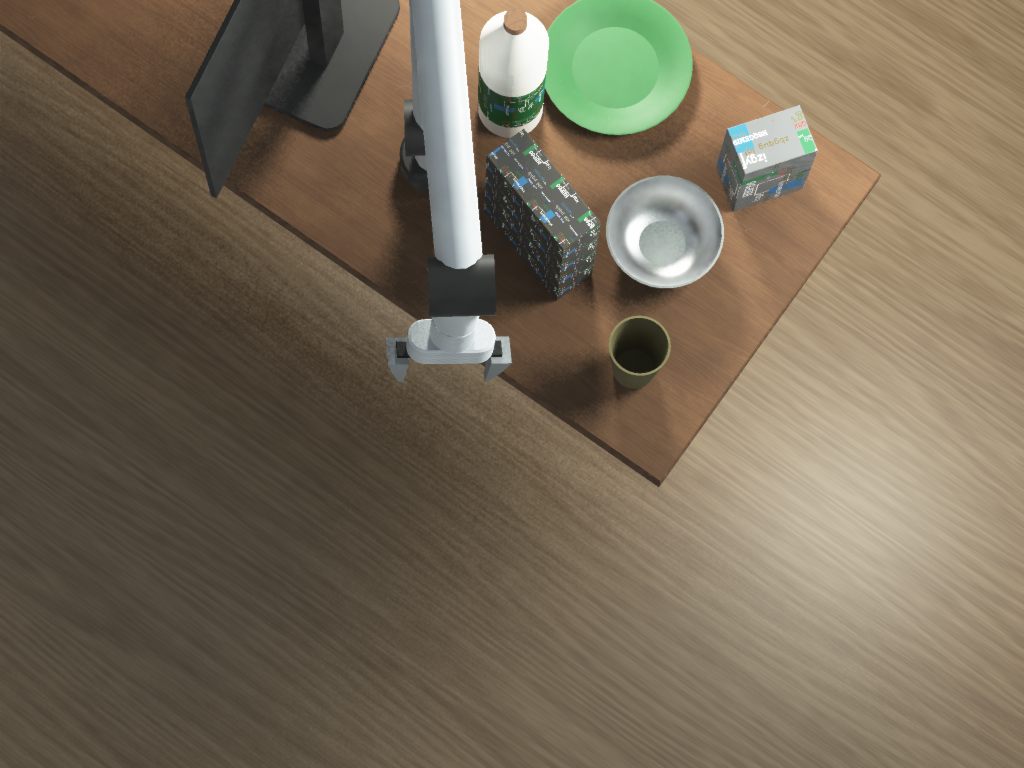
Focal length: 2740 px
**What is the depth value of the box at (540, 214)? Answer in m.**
Somewhere near 3.42 m.

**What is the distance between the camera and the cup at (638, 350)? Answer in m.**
The cup at (638, 350) sits about 3.61 m away.

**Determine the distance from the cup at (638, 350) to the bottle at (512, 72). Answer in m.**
I get 0.42 m.

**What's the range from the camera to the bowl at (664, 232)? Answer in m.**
Looks like 3.65 m.

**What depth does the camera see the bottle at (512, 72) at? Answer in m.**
It's about 3.46 m away.

